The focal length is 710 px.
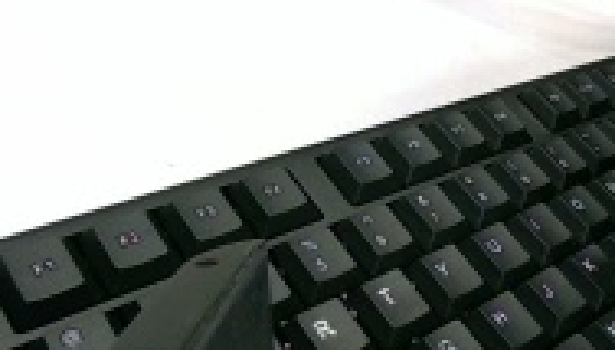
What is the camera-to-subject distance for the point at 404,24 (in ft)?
0.957

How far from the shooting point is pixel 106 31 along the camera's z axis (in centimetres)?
24.8

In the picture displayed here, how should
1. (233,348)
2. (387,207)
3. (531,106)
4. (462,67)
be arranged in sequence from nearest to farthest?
(233,348), (387,207), (531,106), (462,67)

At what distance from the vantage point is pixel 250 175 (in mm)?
182

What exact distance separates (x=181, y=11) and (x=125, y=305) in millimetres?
140

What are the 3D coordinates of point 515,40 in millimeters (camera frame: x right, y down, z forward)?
(90, -58, 302)

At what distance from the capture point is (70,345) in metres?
0.143

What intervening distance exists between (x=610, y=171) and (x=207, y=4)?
154mm

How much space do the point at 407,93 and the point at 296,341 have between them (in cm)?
12.9

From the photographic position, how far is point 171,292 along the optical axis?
8.5 centimetres

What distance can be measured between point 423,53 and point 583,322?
0.449 feet

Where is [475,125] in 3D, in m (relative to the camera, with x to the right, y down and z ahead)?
(0.053, -0.015, 0.218)

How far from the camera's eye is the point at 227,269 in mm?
90

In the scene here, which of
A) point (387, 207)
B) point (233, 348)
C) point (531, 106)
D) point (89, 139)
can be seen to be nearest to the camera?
point (233, 348)

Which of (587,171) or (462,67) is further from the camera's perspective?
(462,67)

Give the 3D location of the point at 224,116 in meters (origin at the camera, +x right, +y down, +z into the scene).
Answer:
(-0.025, -0.018, 0.230)

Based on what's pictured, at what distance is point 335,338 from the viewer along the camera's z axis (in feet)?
0.506

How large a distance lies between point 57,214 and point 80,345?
0.057m

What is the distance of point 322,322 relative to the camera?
0.514ft

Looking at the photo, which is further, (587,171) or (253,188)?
(587,171)

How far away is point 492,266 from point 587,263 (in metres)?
0.030

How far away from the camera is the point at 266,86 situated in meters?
0.245

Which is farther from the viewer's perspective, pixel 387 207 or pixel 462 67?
pixel 462 67
